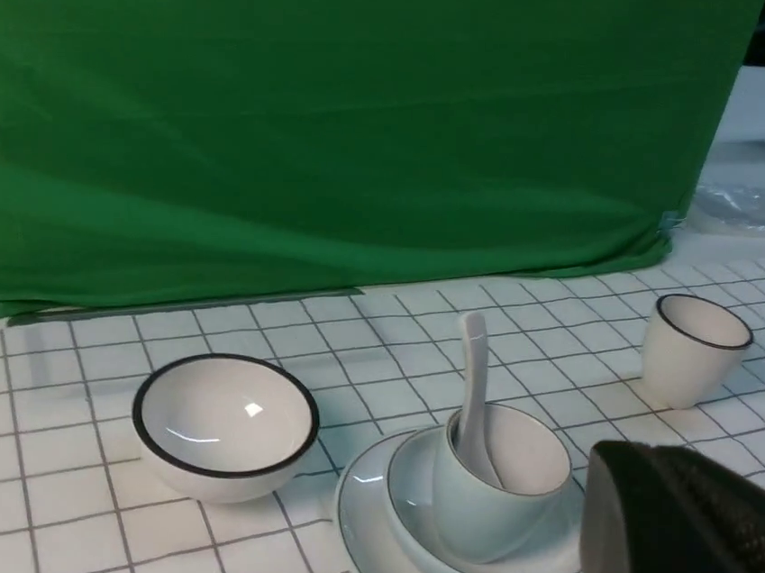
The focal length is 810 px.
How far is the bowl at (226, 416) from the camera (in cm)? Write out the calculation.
Physical span ≈ 10.8 cm
Edge pixels: (134, 428), (318, 428)
Span in the image = 318 - 134 = 184 px
Depth = focal length × physical span / span in the image = 810 × 10.8 / 184 = 47.5 cm
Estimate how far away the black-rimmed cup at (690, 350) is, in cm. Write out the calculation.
Physical span ≈ 9.3 cm
Edge pixels: (664, 403), (714, 303)
Span in the image = √((714 - 664)² + (403 - 303)²) = 112 px
Depth = focal length × physical span / span in the image = 810 × 9.3 / 112 = 67.3 cm
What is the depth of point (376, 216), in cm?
72.3
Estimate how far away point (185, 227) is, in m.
0.65
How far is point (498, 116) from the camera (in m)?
0.72
